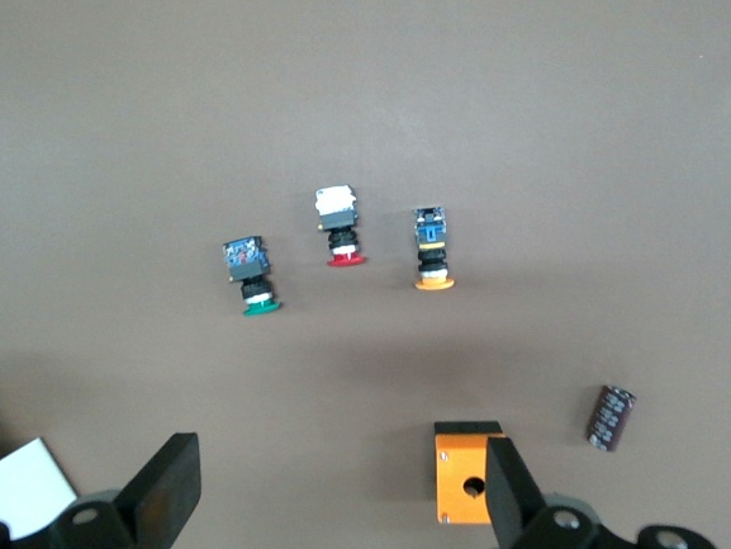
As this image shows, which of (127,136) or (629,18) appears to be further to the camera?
(127,136)

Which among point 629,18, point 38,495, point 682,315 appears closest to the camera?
point 629,18

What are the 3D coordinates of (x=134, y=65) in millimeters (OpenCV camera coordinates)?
(-236, -215, 504)

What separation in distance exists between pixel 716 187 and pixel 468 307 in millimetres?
273

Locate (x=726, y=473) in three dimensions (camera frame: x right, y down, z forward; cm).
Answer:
(39.0, 21.5, 51.5)

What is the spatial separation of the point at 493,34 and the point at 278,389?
0.429 meters

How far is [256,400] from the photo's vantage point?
548 millimetres

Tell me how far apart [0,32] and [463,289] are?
0.546m

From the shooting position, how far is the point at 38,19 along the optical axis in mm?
505

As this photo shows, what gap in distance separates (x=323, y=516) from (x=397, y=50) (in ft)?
1.680

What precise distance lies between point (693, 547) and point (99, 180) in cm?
57.6

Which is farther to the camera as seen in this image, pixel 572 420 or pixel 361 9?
pixel 572 420

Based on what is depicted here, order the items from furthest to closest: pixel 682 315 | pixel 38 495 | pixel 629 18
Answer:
pixel 38 495 → pixel 682 315 → pixel 629 18

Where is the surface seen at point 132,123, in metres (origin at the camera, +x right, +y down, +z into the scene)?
(-0.243, -0.157, 0.514)

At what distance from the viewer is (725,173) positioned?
0.469 m

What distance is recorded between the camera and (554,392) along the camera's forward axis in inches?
20.38

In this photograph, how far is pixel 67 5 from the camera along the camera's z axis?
0.501 metres

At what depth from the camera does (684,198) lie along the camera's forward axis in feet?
1.562

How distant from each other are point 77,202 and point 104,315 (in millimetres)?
126

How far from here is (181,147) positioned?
513 millimetres

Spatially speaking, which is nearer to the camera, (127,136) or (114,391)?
(127,136)

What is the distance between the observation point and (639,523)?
532 millimetres

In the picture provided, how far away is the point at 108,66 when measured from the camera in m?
0.507
